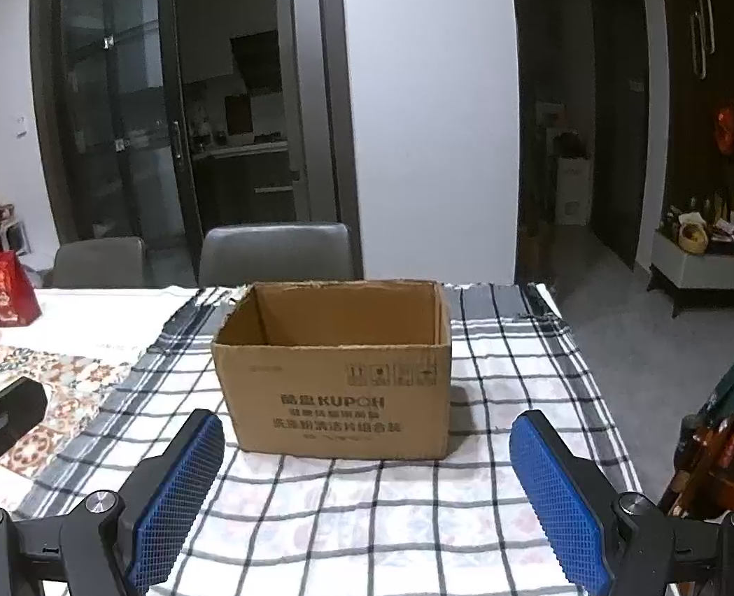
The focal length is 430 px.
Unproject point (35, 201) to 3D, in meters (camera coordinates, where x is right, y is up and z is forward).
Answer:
(-1.725, 0.495, 1.717)

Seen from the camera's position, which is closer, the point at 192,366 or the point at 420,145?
the point at 192,366

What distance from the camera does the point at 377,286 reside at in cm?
51.4

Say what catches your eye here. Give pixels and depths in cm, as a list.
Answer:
- checked cloth (361, 546): 35.1 cm

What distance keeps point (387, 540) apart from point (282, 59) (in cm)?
177.6

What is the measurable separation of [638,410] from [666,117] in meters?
1.692

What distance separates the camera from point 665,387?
4.881 ft

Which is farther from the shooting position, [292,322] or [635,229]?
[635,229]

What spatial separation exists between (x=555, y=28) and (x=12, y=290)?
4.017 meters

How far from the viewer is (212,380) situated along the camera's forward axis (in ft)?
1.989

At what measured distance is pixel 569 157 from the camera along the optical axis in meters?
3.182

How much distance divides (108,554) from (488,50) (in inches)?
61.86

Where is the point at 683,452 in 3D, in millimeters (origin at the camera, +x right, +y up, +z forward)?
(476, -234, 491)

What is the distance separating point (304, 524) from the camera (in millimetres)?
378

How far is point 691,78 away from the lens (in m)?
1.684

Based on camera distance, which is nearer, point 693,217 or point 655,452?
point 655,452

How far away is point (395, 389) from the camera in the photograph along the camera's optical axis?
1.313 feet

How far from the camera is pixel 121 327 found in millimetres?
780
